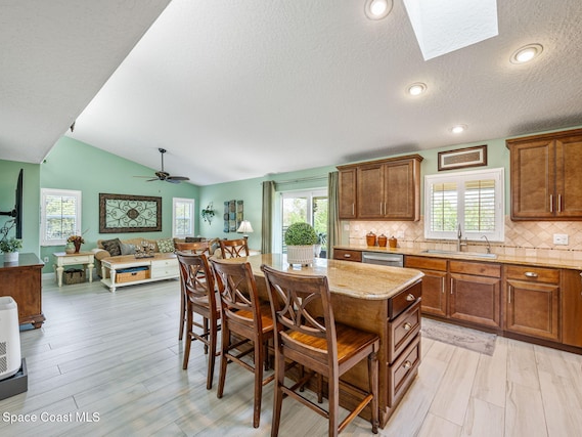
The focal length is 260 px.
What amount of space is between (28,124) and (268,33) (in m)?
2.72

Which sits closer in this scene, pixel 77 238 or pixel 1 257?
pixel 1 257

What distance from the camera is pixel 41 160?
4360 mm

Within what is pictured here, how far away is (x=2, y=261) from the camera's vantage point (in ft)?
10.9

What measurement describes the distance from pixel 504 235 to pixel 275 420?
364cm

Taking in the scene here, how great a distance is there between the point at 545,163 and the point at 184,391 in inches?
170

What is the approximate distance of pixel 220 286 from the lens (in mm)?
2024

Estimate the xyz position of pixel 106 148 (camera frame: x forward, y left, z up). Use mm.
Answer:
(6826, 4814, 1818)

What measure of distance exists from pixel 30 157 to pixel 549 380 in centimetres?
707

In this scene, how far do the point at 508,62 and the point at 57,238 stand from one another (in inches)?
340

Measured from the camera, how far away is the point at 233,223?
25.0ft

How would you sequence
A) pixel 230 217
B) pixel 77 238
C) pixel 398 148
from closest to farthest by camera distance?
pixel 398 148 → pixel 77 238 → pixel 230 217

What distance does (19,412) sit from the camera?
6.01 ft

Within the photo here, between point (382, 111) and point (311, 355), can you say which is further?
point (382, 111)

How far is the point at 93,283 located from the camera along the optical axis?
18.5 feet

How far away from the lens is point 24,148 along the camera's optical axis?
3714 mm

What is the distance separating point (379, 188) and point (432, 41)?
216 centimetres

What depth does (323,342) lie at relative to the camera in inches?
63.3

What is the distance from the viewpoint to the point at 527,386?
2.18 m

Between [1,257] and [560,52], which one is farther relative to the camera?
[1,257]

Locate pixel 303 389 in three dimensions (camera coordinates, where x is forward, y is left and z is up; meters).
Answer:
(2.05, -0.09, -1.33)

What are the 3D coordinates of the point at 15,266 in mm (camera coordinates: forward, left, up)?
(3084, 3260, -568)

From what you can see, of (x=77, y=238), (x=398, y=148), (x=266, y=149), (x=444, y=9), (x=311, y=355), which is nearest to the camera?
(x=311, y=355)
